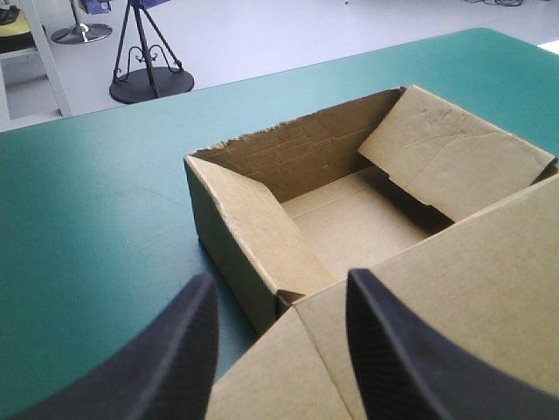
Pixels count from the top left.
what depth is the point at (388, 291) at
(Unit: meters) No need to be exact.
0.10 meters
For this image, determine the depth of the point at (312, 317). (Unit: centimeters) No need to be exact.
24 centimeters
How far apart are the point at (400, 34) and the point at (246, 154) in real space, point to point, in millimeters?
2687 millimeters
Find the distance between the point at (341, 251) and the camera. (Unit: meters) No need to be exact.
0.44 meters
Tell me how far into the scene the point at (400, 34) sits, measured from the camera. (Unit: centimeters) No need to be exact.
281 centimeters
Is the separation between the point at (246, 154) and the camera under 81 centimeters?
yes
